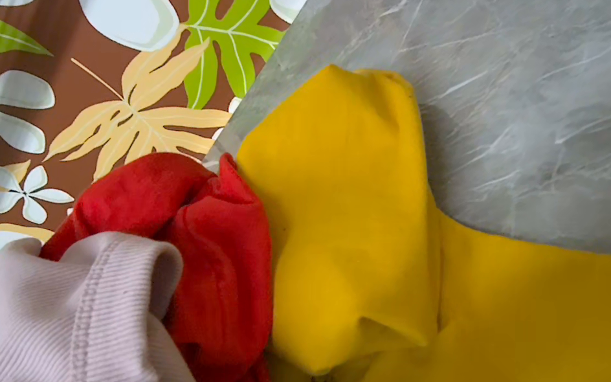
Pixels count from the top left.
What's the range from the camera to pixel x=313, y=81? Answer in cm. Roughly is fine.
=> 23 cm
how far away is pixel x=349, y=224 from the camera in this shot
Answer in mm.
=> 197 mm
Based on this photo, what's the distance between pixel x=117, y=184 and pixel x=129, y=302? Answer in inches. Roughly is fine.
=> 3 in
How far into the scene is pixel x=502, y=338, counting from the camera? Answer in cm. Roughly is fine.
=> 17 cm
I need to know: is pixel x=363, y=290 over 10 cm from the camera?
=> yes
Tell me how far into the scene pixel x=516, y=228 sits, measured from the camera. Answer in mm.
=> 187 mm
